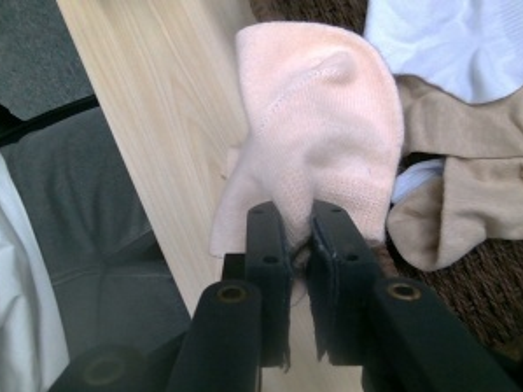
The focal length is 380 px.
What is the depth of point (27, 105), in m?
1.118
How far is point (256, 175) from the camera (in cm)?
13.3
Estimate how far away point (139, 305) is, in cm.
44.7
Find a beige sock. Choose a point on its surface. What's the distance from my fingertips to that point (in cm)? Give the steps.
Where the fingertips would meet: pixel (290, 231), depth ≈ 11.2 cm
Beige sock: pixel (499, 198), depth ≈ 24.9 cm
Forward = object depth - fingertip depth = 24.9 - 11.2 = 13.7 cm
Right of the fingertips ≈ 14.9 cm
Down from the fingertips ≈ -1.4 cm
Total distance = sqrt(forward^2 + right^2 + down^2) = sqrt(13.7^2 + 14.9^2 + (-1.4)^2) = 20.3 cm
